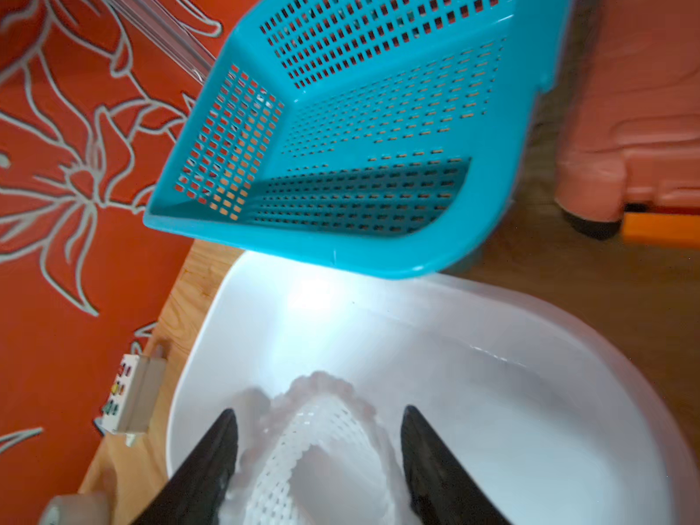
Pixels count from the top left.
Please determine how far apart point x=508, y=61 and point x=617, y=277 are.
[A] 11.2cm
[B] 20.6cm
[C] 37.8cm
Answer: [A]
what is distance of point x=508, y=61 to the camera
[A] 9.8cm
[B] 18.9cm
[C] 5.0cm
[D] 2.6cm
Answer: [A]
what depth is point x=331, y=247 at
[A] 11.6cm
[B] 2.1cm
[C] 3.7cm
[D] 6.6cm
Answer: [A]
Where along the depth axis is point x=397, y=319, counting from the camera?
[A] 39.1cm
[B] 20.5cm
[C] 10.7cm
Answer: [B]
Camera-to-point x=144, y=29 range?
[A] 24.6cm
[B] 39.4cm
Answer: [B]
